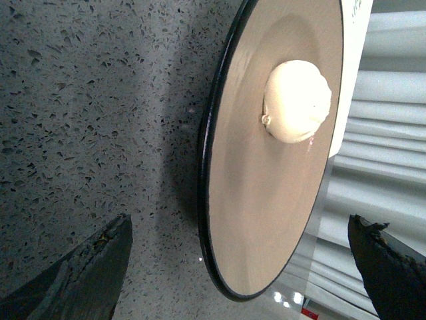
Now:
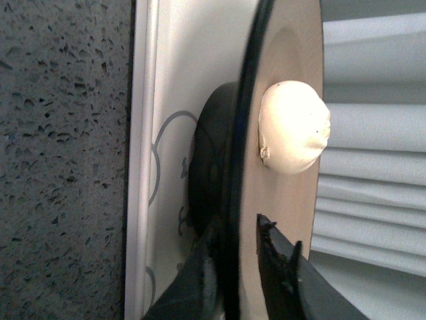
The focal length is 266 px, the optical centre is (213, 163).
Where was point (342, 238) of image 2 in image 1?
[376, 160]
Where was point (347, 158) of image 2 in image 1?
[385, 108]
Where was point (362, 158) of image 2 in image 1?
[396, 108]
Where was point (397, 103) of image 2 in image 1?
out of view
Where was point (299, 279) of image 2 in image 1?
on the gripper
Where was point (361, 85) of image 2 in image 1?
[403, 59]
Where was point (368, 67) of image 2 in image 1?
[409, 46]
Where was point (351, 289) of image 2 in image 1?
[378, 193]
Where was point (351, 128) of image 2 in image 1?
[391, 88]
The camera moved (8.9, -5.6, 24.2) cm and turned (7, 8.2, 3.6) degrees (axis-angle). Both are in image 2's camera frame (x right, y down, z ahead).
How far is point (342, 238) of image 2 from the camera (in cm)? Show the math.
Same point in image 1: (376, 160)
Lens distortion: small
With the camera's turn undone = (376, 160) rotated by (-7, -8.2, -3.6) degrees = (329, 183)
Shift in y = 183 − 238 = -55 px
Pixels from centre = 183 − 163 = 20 px
Depth = (focal length × move down − pixels from centre × move ahead) / shift = (266 × (-5.6) − 20 × 24.2) / (-55) = (-1489.6 − 484) / (-55) = -1973.6 / (-55) = 35.9 cm
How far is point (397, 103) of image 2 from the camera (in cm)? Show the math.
Same point in image 1: out of view, so can't triangulate
Depth ≈ 33.8 cm
